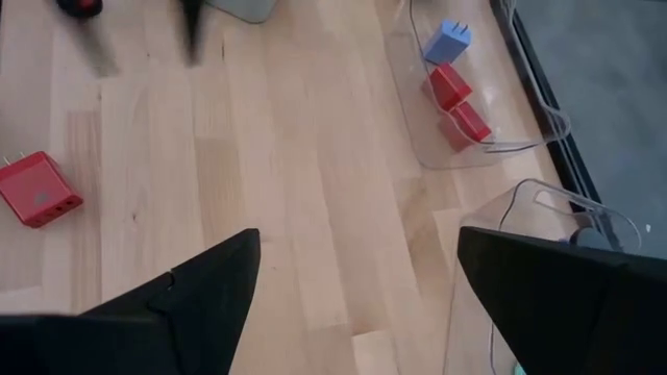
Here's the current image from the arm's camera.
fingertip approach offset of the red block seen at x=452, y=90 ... 38.2 cm
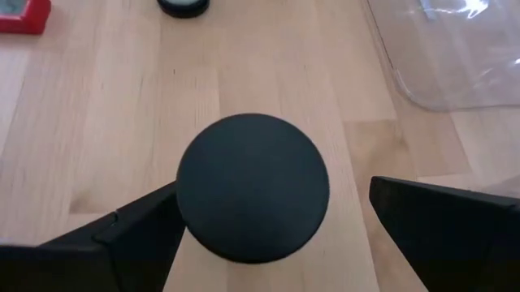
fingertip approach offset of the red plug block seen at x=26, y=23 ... 12.2 cm
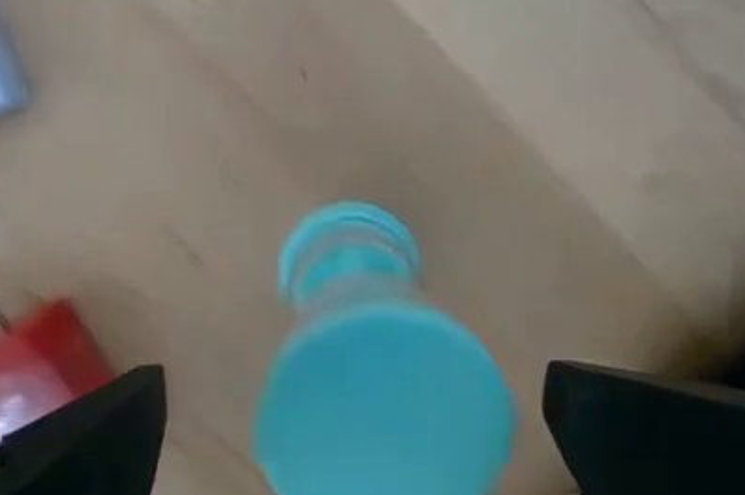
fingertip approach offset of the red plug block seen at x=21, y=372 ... 6.2 cm
